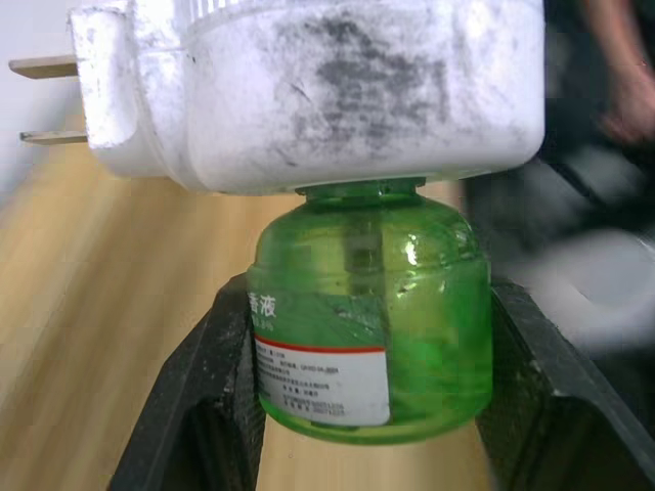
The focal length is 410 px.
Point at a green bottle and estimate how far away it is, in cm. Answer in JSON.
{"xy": [372, 308], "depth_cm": 6.0}
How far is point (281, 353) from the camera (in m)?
0.065
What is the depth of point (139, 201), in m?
0.267
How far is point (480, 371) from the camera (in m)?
0.067
